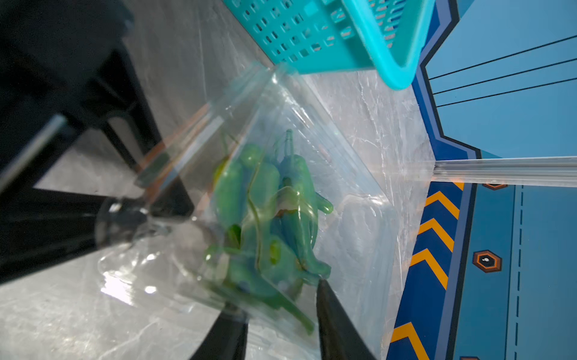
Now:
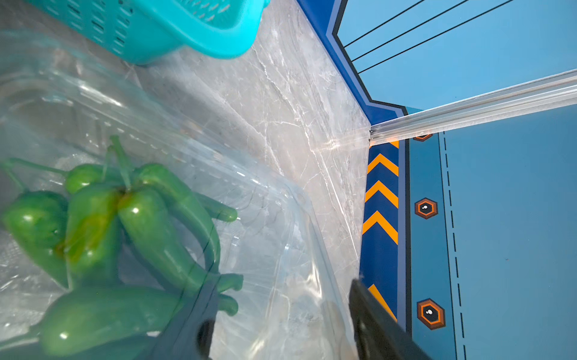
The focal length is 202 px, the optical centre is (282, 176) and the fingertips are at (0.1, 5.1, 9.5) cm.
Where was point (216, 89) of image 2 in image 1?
[326, 102]
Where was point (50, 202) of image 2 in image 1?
[239, 166]
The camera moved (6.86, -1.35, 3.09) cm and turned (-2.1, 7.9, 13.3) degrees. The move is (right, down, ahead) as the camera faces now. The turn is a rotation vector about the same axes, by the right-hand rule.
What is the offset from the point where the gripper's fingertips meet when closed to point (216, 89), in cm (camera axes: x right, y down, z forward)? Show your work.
In image 1: (326, 102)
Lens distortion: small
Corrected for the turn = (326, 102) rotated by (2.1, -7.9, -13.3) degrees = (279, 90)
Parallax in x = 279 - 216 = 63 px
Pixels from centre = 279 - 282 = -3 px
Depth = (focal length × move right - pixels from centre × move ahead) / parallax = (202 × 6.86 - (-3) × 3.09) / 63 = (1385.72 - (-9.27)) / 63 = 1394.99 / 63 = 22.1 cm
Right of the camera ≈ -7.2 cm
Down from the camera ≈ -8.8 cm
Offset = (right, down, depth) - fingertips = (-7.2, -8.8, 22.1) - (0.1, 5.1, 9.5) = (-7.3, -13.9, 12.6) cm
Would closing now pinch that exact spot? no
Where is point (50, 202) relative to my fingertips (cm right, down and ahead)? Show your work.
In image 1: (239, 166)
Lens distortion: small
Corrected for the turn = (239, 166) rotated by (2.1, -7.9, -13.3) degrees = (207, 172)
Parallax in x = 207 - 50 = 157 px
Pixels from centre = 207 - 282 = -75 px
Depth = (focal length × move right - pixels from centre × move ahead) / parallax = (202 × 6.86 - (-75) × 3.09) / 157 = (1385.72 - (-231.75)) / 157 = 1617.47 / 157 = 10.3 cm
Right of the camera = (x - centre x) × depth / focal length = (50 - 282) × 10.3 / 202 = -11.8 cm
Down from the camera = (y - centre y) × depth / focal length = (202 - 176) × 10.3 / 202 = 1.3 cm
Offset = (right, down, depth) - fingertips = (-11.8, 1.3, 10.3) - (0.1, 5.1, 9.5) = (-11.9, -3.8, 0.8) cm
Would closing now pinch that exact spot? no
